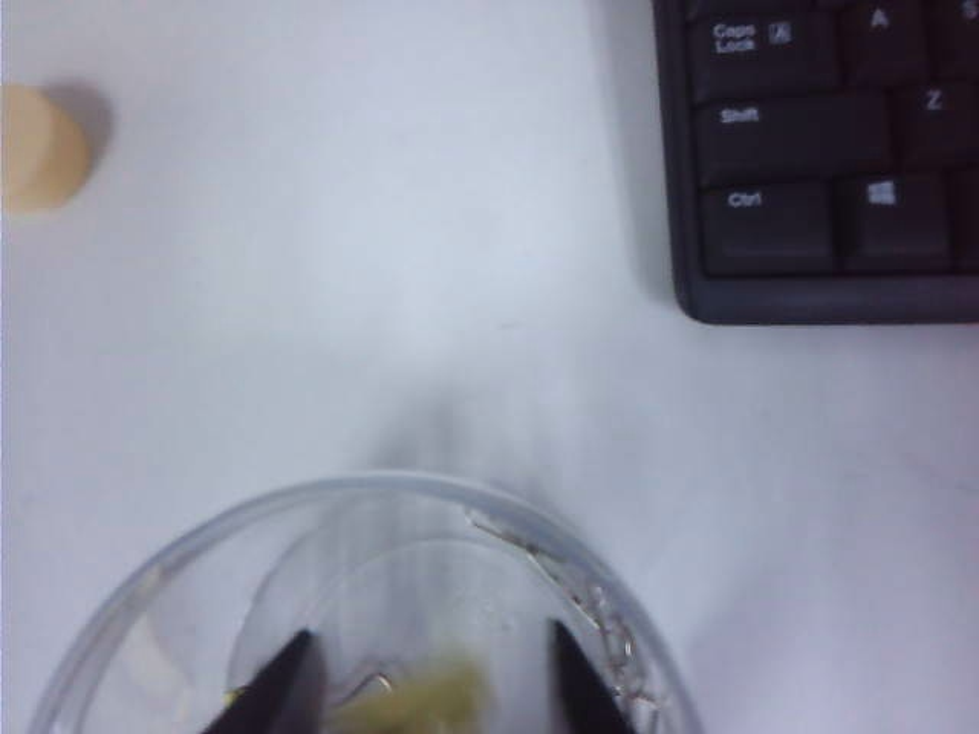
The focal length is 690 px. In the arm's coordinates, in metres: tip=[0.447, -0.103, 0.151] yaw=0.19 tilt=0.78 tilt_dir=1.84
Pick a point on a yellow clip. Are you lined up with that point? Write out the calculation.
Yellow clip: pixel (439, 696)
Going straight down, the gripper lands at: (482, 613)
Gap right in the picture ~ -0.008 m
Gap up in the picture ~ -0.018 m
Picture right, in the arm's axes = (cos(yaw), sin(yaw)) = (cos(0.19), sin(0.19)) = (0.982, 0.189)
Picture up, in the arm's axes = (-sin(yaw), cos(yaw)) = (-0.189, 0.982)
Move = gap right * picture right + gap up * picture up = -0.008 * (0.982, 0.189) + (-0.018) * (-0.189, 0.982) = (-0.004, -0.019) m
Goal = tip + move = (0.447, -0.103) + (-0.004, -0.019) = (0.443, -0.122) m
Length of the move = sqrt((-0.004)**2 + (-0.019)**2) = 0.019 m
Lined up (within 0.02 m)? 0.019 < 0.02, so yes
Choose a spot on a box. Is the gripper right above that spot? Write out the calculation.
Box: pixel (136, 589)
Going straight down, the gripper lands at: (482, 613)
Gap right in the picture ~ -0.082 m
Gap up in the picture ~ 0.003 m
Picture right, in the arm's axes = (cos(yaw), sin(yaw)) = (cos(0.19), sin(0.19)) = (0.982, 0.189)
Picture up, in the arm's axes = (-sin(yaw), cos(yaw)) = (-0.189, 0.982)
Move = gap right * picture right + gap up * picture up = -0.082 * (0.982, 0.189) + 0.003 * (-0.189, 0.982) = (-0.081, -0.013) m
Goal = tip + move = (0.447, -0.103) + (-0.081, -0.013) = (0.366, -0.116) m
Length of the move = sqrt((-0.081)**2 + (-0.013)**2) = 0.082 m
Lined up (within 0.02 m)? 0.082 >= 0.02, so no
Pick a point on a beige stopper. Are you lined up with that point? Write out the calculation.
Beige stopper: pixel (39, 144)
Going straight down, the gripper lands at: (482, 613)
Gap right in the picture ~ -0.120 m
Gap up in the picture ~ 0.115 m
Picture right, in the arm's axes = (cos(yaw), sin(yaw)) = (cos(0.19), sin(0.19)) = (0.982, 0.189)
Picture up, in the arm's axes = (-sin(yaw), cos(yaw)) = (-0.189, 0.982)
Move = gap right * picture right + gap up * picture up = -0.120 * (0.982, 0.189) + 0.115 * (-0.189, 0.982) = (-0.140, 0.090) m
Goal = tip + move = (0.447, -0.103) + (-0.140, 0.090) = (0.307, -0.013) m
Length of the move = sqrt((-0.140)**2 + 0.090**2) = 0.166 m
Lined up (within 0.02 m)? 0.166 >= 0.02, so no
